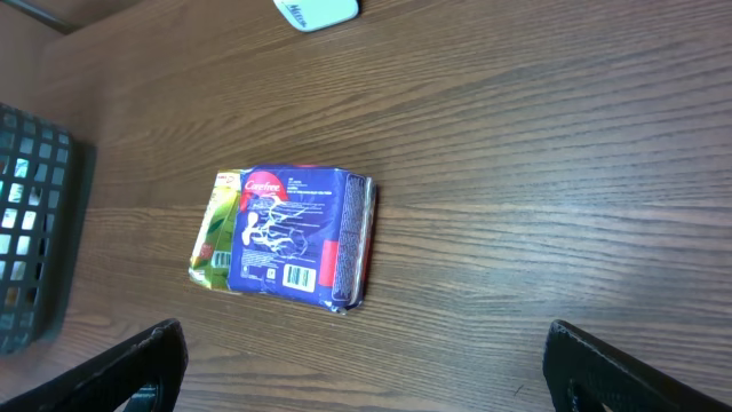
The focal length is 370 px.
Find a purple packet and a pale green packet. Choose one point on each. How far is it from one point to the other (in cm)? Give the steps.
Purple packet: at (305, 204), depth ~ 32.7 cm
Pale green packet: at (207, 269), depth ~ 37.2 cm
Offset across the image ~ 12.5 cm
Depth offset = 37.2 - 32.7 = 4.5 cm
Total distance = sqrt(offset across the image**2 + depth offset**2) = sqrt(12.5**2 + 4.5**2) = 13.3 cm
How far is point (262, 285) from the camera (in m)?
0.336
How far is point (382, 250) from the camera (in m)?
0.348
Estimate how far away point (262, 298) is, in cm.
40.6
